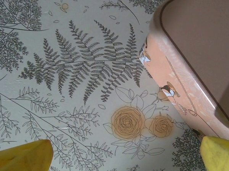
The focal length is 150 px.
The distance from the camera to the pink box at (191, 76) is 9.8cm.
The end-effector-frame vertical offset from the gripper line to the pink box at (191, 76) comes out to 3.8cm up.
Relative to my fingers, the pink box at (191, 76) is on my right.
